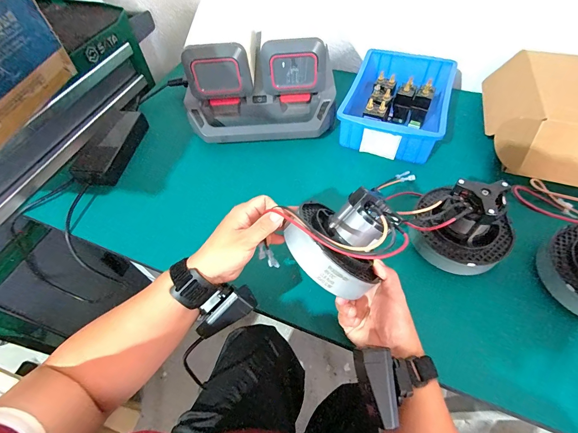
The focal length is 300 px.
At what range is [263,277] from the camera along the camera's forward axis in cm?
41.2

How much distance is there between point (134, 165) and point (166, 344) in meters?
0.38

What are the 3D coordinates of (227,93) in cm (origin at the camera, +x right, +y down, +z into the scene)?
(-11.1, -22.1, 54.2)

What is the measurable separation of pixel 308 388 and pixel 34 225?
2.960 feet

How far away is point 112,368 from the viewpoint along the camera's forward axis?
291 mm

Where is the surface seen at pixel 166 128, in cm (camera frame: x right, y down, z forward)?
(-25.2, -18.2, 61.7)

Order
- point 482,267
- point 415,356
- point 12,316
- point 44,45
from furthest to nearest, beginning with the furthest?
1. point 12,316
2. point 44,45
3. point 482,267
4. point 415,356

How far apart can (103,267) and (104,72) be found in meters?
0.44

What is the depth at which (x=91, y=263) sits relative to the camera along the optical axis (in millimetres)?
680

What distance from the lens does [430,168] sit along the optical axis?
52.8 centimetres

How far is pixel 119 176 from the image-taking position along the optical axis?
559mm

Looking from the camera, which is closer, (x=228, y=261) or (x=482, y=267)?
(x=228, y=261)

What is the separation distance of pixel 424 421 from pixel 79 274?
0.72 metres

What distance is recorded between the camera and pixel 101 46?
2.094 feet

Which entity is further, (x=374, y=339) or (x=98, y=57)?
(x=98, y=57)

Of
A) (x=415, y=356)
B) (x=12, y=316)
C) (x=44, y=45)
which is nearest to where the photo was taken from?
(x=415, y=356)

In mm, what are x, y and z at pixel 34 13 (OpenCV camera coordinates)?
(-369, -294, 436)

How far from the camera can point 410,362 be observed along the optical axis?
31.1cm

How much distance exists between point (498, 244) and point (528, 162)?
0.16 meters

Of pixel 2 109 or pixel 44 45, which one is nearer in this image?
pixel 2 109

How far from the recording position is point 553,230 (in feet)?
1.30

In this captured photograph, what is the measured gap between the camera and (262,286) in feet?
1.33

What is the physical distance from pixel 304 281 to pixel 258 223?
14.1 cm
